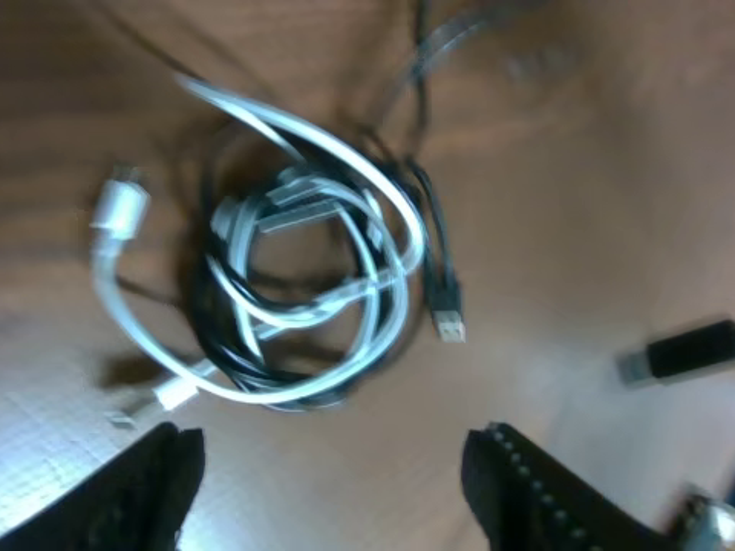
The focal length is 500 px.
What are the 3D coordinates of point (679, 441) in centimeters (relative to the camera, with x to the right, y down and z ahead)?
(30.0, 16.1, 49.6)

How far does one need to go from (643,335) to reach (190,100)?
0.41 m

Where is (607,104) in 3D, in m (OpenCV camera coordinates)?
(0.178, -0.127, 0.380)

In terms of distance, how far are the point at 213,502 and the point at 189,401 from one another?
4.3 centimetres

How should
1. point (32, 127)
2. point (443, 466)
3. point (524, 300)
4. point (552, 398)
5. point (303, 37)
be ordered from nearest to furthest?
point (32, 127) → point (303, 37) → point (443, 466) → point (524, 300) → point (552, 398)

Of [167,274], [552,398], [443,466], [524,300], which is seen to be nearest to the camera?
[167,274]

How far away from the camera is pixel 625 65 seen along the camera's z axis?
0.40 metres

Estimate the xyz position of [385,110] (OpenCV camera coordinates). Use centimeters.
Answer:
(0.8, -7.9, 23.9)

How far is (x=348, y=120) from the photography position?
0.739 ft

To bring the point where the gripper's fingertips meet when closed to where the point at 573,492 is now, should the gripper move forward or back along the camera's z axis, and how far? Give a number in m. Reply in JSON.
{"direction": "back", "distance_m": 0.027}

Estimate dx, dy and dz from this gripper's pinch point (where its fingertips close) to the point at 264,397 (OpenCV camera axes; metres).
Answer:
(-0.034, 0.013, 0.096)

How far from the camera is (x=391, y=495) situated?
251 millimetres

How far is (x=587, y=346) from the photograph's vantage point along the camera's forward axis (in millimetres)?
372

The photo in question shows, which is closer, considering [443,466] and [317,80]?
[317,80]

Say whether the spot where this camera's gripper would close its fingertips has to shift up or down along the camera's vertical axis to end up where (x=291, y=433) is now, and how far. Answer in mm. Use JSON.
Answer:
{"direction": "down", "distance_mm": 34}

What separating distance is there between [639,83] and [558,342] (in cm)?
22.9

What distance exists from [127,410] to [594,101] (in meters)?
0.36

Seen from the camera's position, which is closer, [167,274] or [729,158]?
[167,274]

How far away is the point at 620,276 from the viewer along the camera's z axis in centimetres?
40.2

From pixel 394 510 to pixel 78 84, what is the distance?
0.761 ft

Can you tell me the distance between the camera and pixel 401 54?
0.803ft

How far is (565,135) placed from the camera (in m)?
0.34

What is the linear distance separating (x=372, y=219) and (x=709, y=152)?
0.47 metres

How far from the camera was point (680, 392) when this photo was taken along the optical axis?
19.44 inches

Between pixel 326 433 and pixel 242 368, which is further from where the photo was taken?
pixel 326 433

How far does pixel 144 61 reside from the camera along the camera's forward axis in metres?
0.17

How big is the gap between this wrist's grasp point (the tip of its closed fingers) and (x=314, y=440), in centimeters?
13.2
